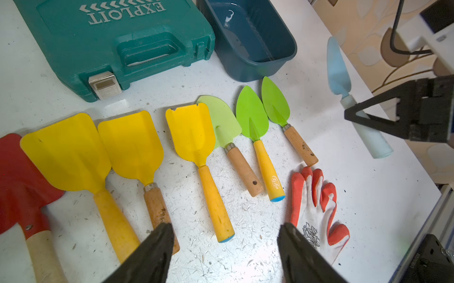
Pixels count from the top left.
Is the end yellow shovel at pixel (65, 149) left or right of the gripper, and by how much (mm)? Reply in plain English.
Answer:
The lateral offset of the end yellow shovel at pixel (65, 149) from the gripper fingertips is 207mm left.
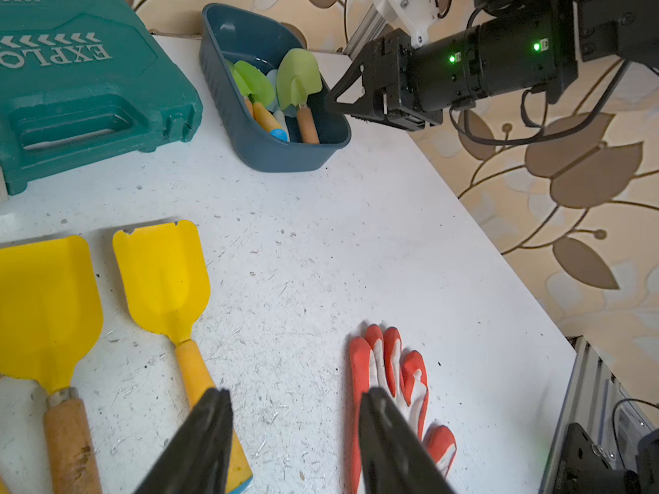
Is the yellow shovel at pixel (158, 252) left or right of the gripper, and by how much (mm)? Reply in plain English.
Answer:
The lateral offset of the yellow shovel at pixel (158, 252) from the gripper fingertips is 120mm left.
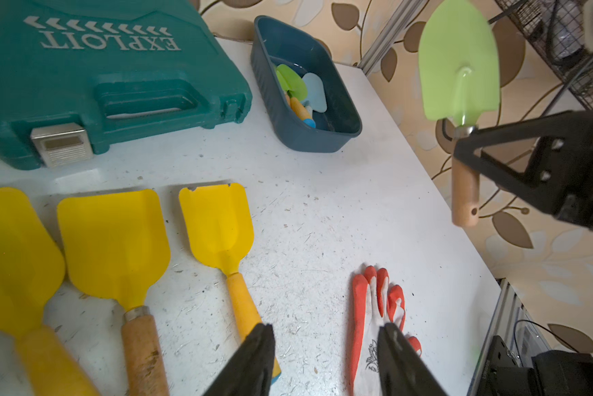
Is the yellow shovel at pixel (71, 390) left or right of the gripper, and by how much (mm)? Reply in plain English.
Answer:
The lateral offset of the yellow shovel at pixel (71, 390) from the gripper fingertips is 173mm left.
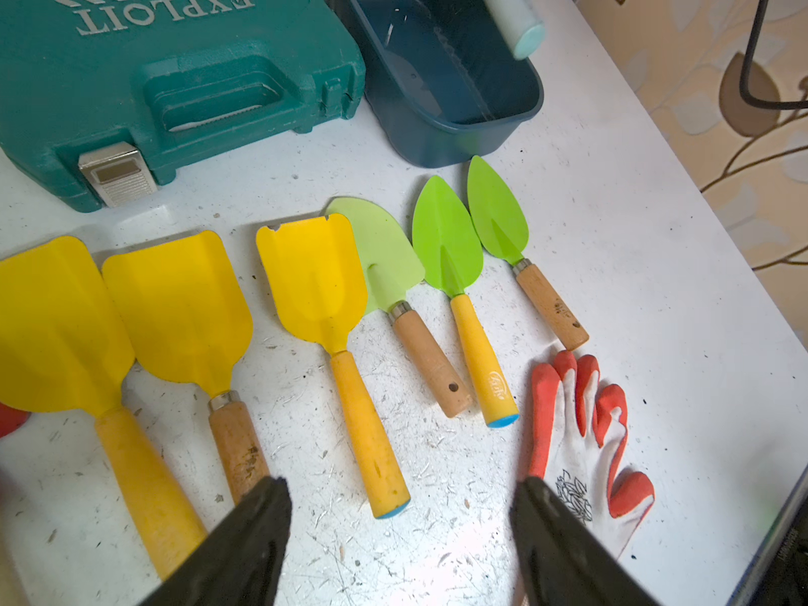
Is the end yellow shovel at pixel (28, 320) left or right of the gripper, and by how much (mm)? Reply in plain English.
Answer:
The lateral offset of the end yellow shovel at pixel (28, 320) from the gripper fingertips is 214mm left.
